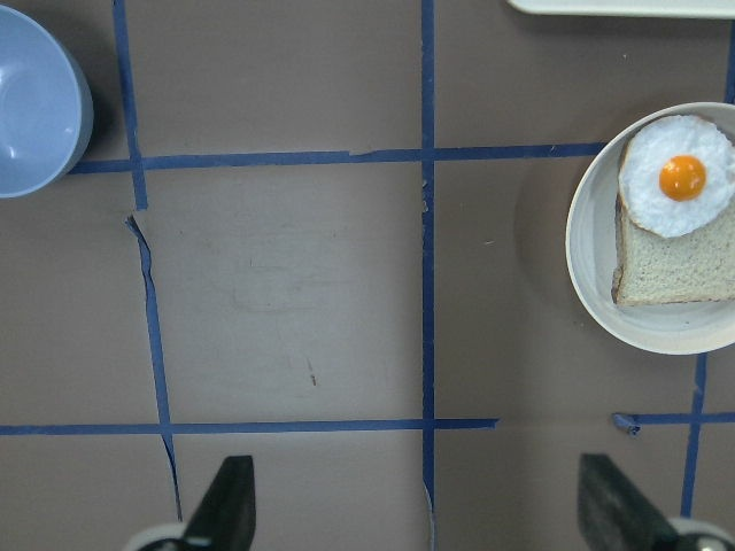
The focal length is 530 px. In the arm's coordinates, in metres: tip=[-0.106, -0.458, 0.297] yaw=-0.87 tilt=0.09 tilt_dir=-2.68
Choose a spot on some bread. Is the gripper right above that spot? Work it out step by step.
Bread: at (687, 269)
Spot straight below the gripper: (393, 274)
Gap right in the picture ≈ 0.241 m
Gap up in the picture ≈ 0.007 m
Picture right, in the arm's axes = (cos(yaw), sin(yaw)) = (cos(-0.87), sin(-0.87)) = (0.645, -0.764)
Picture up, in the arm's axes = (-sin(yaw), cos(yaw)) = (0.764, 0.645)
Move = gap right × picture right + gap up × picture up = 0.241 × (0.645, -0.764) + 0.007 × (0.764, 0.645) = (0.161, -0.180) m
Goal = tip + move = (-0.106, -0.458) + (0.161, -0.180) = (0.055, -0.638) m
Length of the move = √(0.161² + (-0.180)²) = 0.241 m
Lined up (within 0.02 m)? 0.241 ≥ 0.02, so no
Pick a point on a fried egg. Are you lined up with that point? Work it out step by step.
Fried egg: at (678, 171)
Spot straight below the gripper: (393, 274)
Gap right in the picture ≈ 0.218 m
Gap up in the picture ≈ 0.086 m
Picture right, in the arm's axes = (cos(yaw), sin(yaw)) = (cos(-0.87), sin(-0.87)) = (0.645, -0.764)
Picture up, in the arm's axes = (-sin(yaw), cos(yaw)) = (0.764, 0.645)
Move = gap right × picture right + gap up × picture up = 0.218 × (0.645, -0.764) + 0.086 × (0.764, 0.645) = (0.206, -0.111) m
Goal = tip + move = (-0.106, -0.458) + (0.206, -0.111) = (0.100, -0.569) m
Length of the move = √(0.206² + (-0.111)²) = 0.234 m
Lined up (within 0.02 m)? 0.234 ≥ 0.02, so no
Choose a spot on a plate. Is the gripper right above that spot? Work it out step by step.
Plate: at (693, 327)
Spot straight below the gripper: (393, 274)
Gap right in the picture ≈ 0.258 m
Gap up in the picture ≈ -0.046 m
Picture right, in the arm's axes = (cos(yaw), sin(yaw)) = (cos(-0.87), sin(-0.87)) = (0.645, -0.764)
Picture up, in the arm's axes = (-sin(yaw), cos(yaw)) = (0.764, 0.645)
Move = gap right × picture right + gap up × picture up = 0.258 × (0.645, -0.764) + (-0.046) × (0.764, 0.645) = (0.131, -0.227) m
Goal = tip + move = (-0.106, -0.458) + (0.131, -0.227) = (0.025, -0.685) m
Length of the move = √(0.131² + (-0.227)²) = 0.262 m
Lined up (within 0.02 m)? 0.262 ≥ 0.02, so no
